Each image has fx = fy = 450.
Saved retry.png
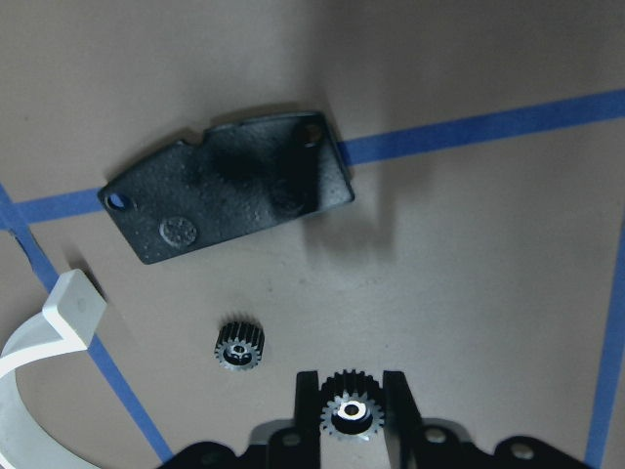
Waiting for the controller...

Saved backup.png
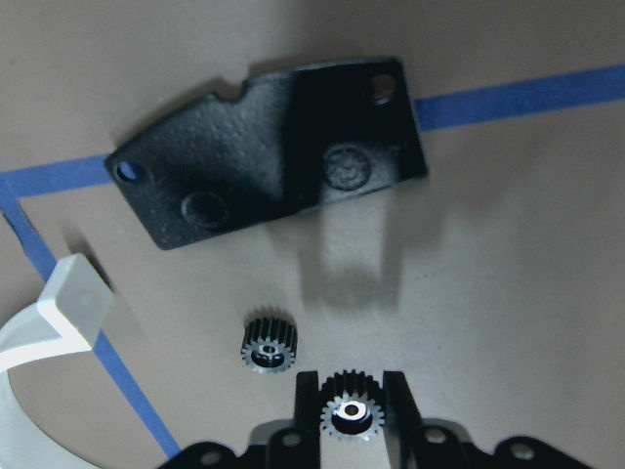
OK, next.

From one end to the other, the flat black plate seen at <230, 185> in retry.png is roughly 8.9 centimetres.
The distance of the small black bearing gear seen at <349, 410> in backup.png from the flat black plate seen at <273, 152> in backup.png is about 7.6 centimetres.
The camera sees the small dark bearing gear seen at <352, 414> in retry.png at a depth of 12.7 centimetres.
